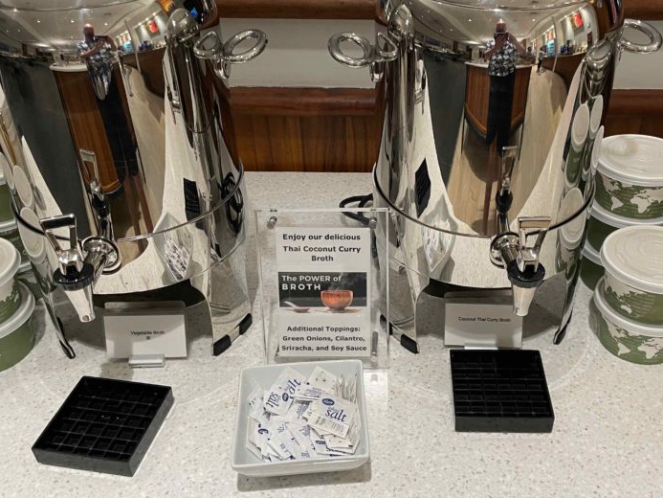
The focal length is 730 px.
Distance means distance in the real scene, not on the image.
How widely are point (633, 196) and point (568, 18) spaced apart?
0.31 meters

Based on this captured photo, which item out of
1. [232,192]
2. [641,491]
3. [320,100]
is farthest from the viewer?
[320,100]

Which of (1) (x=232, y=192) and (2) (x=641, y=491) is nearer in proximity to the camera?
(2) (x=641, y=491)

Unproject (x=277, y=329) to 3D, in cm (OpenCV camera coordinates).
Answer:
(-6, 9, 81)

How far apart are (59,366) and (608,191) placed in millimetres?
679

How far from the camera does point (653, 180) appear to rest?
83cm

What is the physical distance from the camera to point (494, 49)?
0.62 metres

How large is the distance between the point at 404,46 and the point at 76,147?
318mm

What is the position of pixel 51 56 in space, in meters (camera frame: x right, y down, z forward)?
(-0.24, -0.16, 0.64)

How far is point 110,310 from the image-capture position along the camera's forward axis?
850 millimetres

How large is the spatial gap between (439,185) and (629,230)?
0.26m

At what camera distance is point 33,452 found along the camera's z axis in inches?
29.5

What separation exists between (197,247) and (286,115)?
14.2 inches

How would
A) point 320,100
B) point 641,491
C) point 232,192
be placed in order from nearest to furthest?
point 641,491
point 232,192
point 320,100

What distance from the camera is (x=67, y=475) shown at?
29.1 inches

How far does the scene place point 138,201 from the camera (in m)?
0.73

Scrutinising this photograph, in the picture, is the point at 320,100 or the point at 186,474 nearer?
the point at 186,474

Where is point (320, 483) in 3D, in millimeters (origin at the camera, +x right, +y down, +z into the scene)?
(-10, 227, 716)

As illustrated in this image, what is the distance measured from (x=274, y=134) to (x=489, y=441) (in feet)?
1.91

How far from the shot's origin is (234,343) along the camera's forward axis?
2.89 ft

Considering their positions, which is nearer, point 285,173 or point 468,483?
point 468,483

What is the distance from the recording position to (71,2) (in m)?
0.63

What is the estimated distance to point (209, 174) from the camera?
780mm
